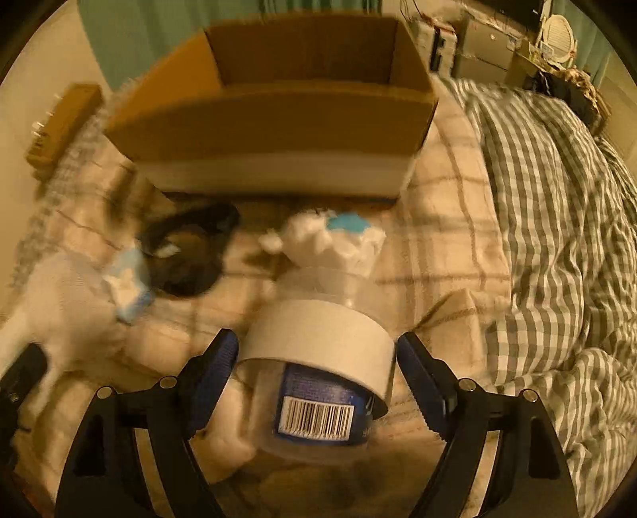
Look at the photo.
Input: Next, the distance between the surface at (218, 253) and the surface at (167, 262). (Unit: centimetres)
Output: Around 3.8 centimetres, point to point.
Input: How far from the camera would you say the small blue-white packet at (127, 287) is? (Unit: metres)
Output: About 0.140 metres.
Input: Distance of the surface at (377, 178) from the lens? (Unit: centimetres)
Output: 14.6 centimetres from the camera.
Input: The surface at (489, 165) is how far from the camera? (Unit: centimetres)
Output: The surface at (489, 165) sits about 18.3 centimetres away.
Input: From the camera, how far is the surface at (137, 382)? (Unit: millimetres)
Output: Close to 127 millimetres.
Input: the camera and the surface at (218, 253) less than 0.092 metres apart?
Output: no
